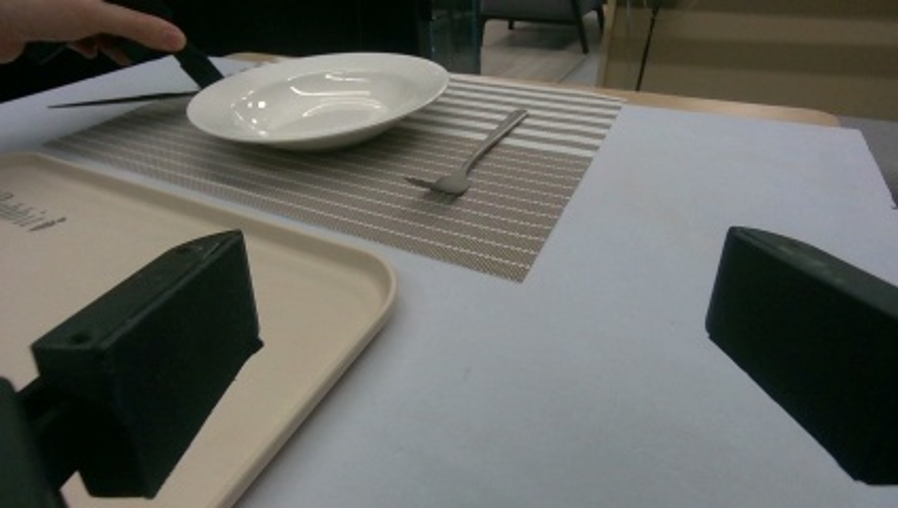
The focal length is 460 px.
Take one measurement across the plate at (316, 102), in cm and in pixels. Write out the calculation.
True size ≈ 19.7 cm
Edge pixels: (190, 118), (446, 88)
Size in pixels = √((446 − 190)² + (118 − 88)²) = 258 px
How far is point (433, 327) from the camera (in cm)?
21.1
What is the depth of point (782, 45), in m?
1.22
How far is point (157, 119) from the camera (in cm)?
44.3
